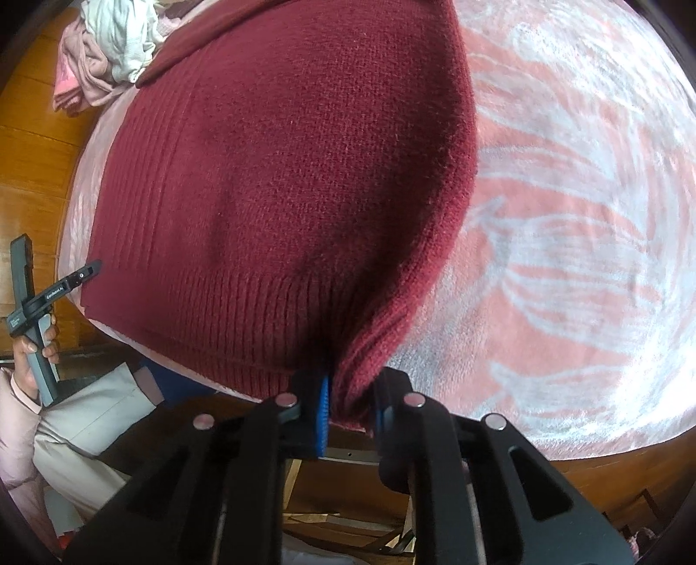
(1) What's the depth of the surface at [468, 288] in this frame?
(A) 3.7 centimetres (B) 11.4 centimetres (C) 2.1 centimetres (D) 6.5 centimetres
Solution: B
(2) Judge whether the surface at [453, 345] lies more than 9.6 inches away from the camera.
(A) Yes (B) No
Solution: B
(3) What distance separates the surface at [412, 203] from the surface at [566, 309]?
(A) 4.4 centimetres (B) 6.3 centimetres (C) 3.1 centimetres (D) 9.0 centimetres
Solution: D
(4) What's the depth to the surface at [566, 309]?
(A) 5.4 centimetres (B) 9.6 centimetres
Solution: B
